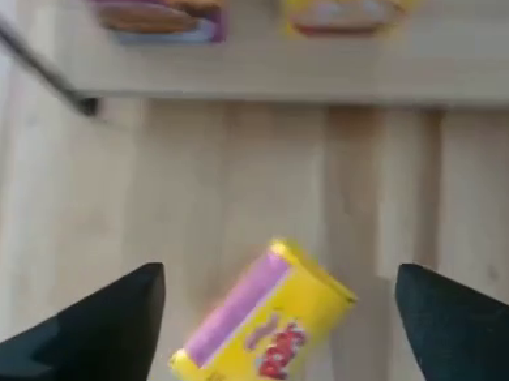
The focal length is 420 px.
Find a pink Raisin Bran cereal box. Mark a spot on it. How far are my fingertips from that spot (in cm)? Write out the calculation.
Where the fingertips would meet: pixel (287, 285), depth: about 11.0 cm
Pink Raisin Bran cereal box: pixel (157, 7), depth: about 23.6 cm
Forward = object depth - fingertip depth = 23.6 - 11.0 = 12.6 cm
Right of the fingertips: about -6.1 cm
Down from the fingertips: about -13.4 cm
Straight-line distance = sqrt(forward^2 + right^2 + down^2) = sqrt(12.6^2 + (-6.1)^2 + (-13.4)^2) = 19.4 cm
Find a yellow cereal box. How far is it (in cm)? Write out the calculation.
Pixel: (287, 303)
Opposite edges: (224, 301), (300, 366)
Span in the image = sqrt((300 - 224)^2 + (366 - 301)^2) = 100 px
Physical span: about 4.0 cm
Distance from the camera = focal length * physical span / span in the image = 420 * 4.0 / 100 = 16.8 cm
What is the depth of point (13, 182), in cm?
30.3
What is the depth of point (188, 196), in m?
0.30
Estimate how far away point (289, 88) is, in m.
0.27
